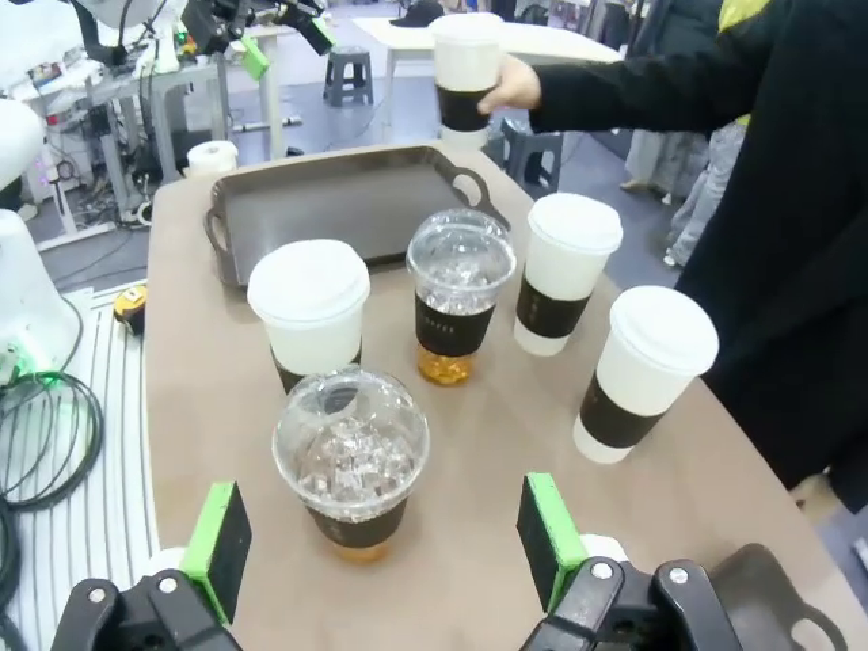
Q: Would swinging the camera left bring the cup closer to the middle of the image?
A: No
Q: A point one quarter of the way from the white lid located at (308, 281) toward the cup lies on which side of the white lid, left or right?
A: Right
